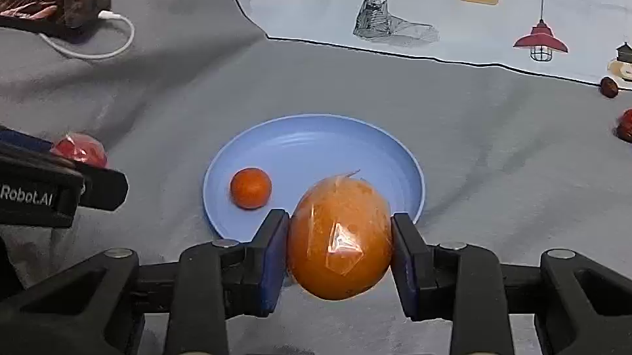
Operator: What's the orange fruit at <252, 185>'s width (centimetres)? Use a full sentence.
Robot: To fit around the orange fruit at <252, 185>, the fingers should spread 3.8 cm.
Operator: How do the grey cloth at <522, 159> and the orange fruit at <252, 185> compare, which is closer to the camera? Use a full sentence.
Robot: Depth-wise, of the grey cloth at <522, 159> and the orange fruit at <252, 185>, the nearer is the orange fruit.
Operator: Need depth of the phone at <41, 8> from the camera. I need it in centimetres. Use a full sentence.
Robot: From the viewpoint of this photo, the phone at <41, 8> is 42.5 cm away.
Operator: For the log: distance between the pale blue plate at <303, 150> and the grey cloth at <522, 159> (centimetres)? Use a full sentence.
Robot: The segment joining the pale blue plate at <303, 150> and the grey cloth at <522, 159> has a length of 23.4 cm.
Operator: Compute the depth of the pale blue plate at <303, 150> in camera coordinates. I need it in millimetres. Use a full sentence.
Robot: In camera coordinates, the pale blue plate at <303, 150> has a depth of 510 mm.
